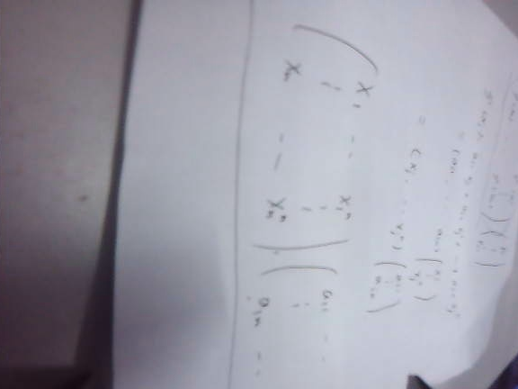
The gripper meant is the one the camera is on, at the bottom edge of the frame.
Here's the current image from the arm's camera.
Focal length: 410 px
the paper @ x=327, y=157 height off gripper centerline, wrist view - Up by 26 millimeters.
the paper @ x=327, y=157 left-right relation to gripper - Right.
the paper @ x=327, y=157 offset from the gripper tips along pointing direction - 76 millimeters.
